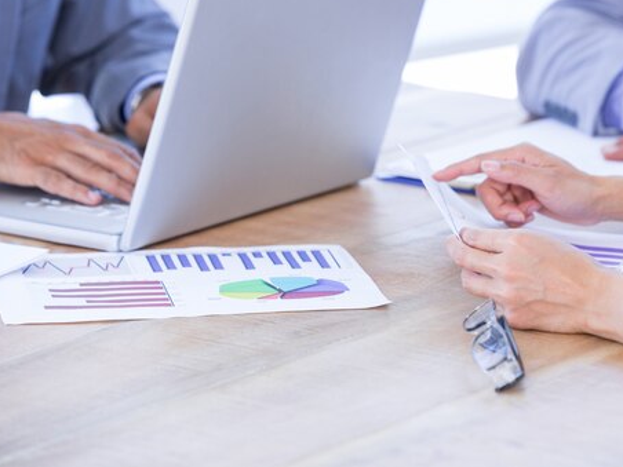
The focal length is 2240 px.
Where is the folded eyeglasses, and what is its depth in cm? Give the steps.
Position in the image: (494, 345)
Edges: (478, 306), (510, 386)
Size in pixels = sqrt((510 - 478)**2 + (386 - 306)**2) = 86 px
True size ~ 5.9 cm
Depth = focal length * true size / size in pixels = 2240 * 5.9 / 86 = 153.7 cm
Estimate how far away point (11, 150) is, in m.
1.857
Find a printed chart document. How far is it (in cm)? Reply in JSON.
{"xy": [184, 284], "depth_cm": 166.9}
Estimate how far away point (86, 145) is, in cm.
184.3
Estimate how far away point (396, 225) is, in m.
1.836
